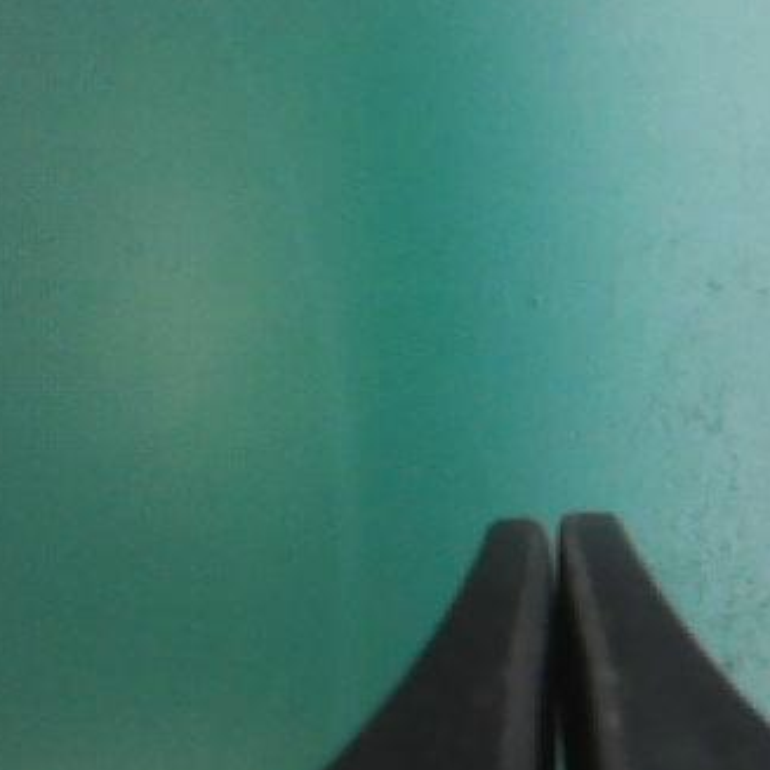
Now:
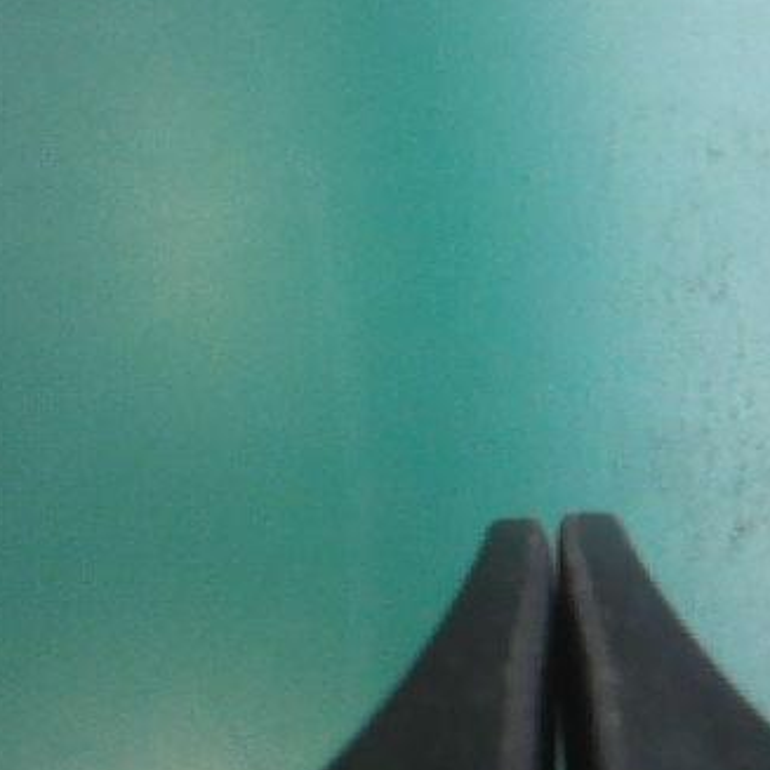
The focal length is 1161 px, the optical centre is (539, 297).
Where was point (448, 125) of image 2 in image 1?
[458, 246]
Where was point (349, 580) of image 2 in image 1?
[333, 696]
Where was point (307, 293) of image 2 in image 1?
[310, 402]
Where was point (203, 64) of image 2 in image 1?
[225, 174]
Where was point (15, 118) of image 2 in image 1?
[37, 215]
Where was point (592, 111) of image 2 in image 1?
[598, 240]
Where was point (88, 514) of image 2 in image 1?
[75, 613]
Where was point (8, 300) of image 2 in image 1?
[14, 393]
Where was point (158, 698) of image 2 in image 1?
out of view
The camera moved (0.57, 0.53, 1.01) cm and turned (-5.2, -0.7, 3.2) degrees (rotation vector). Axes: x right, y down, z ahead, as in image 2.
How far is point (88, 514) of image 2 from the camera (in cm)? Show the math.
Match in image 1: (75, 613)
Lens distortion: small
With the camera's turn undone = (75, 613) rotated by (5.2, 0.7, -3.2) degrees = (116, 525)
Parallax in x = 116 - 88 = 28 px
Pixels from centre = 116 - 539 = -423 px
Depth = (focal length · move right - pixels from centre · move ahead) / parallax = (1161 · 0.57 - (-423) · 1.01) / 28 = (661.77 - (-427.23)) / 28 = 1089 / 28 = 38.9 cm
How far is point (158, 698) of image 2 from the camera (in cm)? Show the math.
Match in image 1: out of view, so can't triangulate
Depth by eye ≈ 37.3 cm
